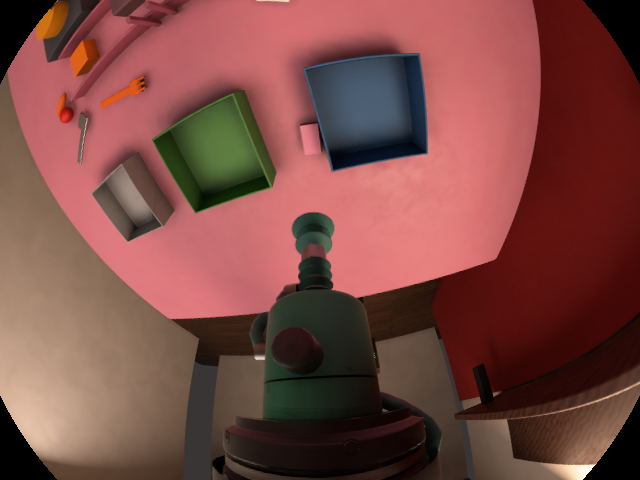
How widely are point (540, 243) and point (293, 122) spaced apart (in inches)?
42.57

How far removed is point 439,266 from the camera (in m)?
0.508

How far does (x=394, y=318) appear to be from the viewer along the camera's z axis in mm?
2477

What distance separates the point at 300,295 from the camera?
0.230 ft

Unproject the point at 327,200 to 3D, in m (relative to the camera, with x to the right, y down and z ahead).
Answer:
(0.013, -0.067, 0.358)

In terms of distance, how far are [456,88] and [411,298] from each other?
2.272 metres

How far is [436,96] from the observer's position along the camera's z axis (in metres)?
0.234

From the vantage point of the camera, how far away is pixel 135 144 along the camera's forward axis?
24.5 centimetres

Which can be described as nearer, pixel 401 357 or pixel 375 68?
pixel 375 68

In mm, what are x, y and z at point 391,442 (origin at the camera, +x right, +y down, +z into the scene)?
(15, 43, 30)

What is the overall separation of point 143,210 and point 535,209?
1.337 meters

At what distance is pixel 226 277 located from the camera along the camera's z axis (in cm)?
48.9

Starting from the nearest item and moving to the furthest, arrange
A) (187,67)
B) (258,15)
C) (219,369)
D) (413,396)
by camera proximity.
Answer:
1. (258,15)
2. (187,67)
3. (413,396)
4. (219,369)

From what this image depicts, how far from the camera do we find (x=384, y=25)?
168 mm

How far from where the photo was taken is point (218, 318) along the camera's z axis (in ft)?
7.505

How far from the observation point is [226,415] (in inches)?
99.43

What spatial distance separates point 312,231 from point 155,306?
825 millimetres

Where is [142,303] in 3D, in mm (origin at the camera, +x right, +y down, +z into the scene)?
(-2244, 803, 1974)

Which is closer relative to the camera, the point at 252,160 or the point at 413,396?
the point at 252,160

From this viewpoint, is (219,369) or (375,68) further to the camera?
(219,369)

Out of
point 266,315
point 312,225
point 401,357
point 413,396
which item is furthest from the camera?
point 401,357

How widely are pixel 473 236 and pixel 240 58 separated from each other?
0.588m

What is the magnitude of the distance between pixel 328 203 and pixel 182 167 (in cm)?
25.1
